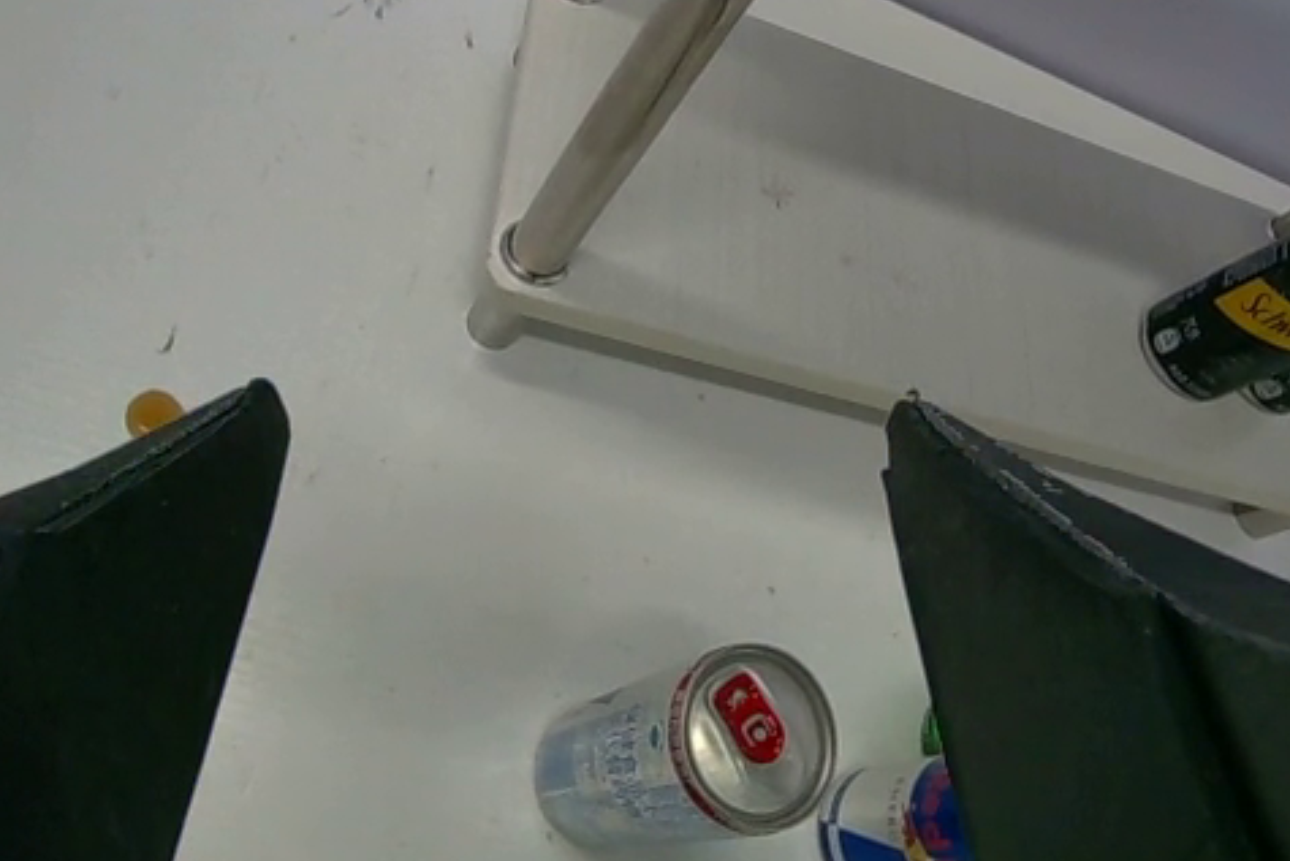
Prompt: Tell me how wide the silver can at pixel (710, 748) is.
Options: 19.8 cm | 10.1 cm | 5.1 cm | 2.6 cm
Response: 5.1 cm

Prompt: Ranking the Red Bull can at pixel (894, 848) and the silver can at pixel (710, 748) by distance from the camera, which comes out farther?
Options: the silver can | the Red Bull can
Response: the Red Bull can

